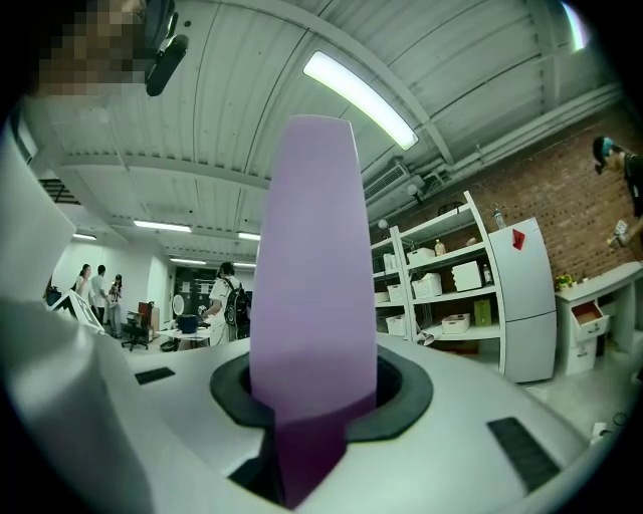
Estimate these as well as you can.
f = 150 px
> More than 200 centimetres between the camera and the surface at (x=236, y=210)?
Yes
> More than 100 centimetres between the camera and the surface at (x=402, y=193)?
Yes
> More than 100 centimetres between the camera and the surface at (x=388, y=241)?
Yes
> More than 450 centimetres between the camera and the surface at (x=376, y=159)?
No
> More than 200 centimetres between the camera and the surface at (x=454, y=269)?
No
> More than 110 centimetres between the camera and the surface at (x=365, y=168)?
Yes
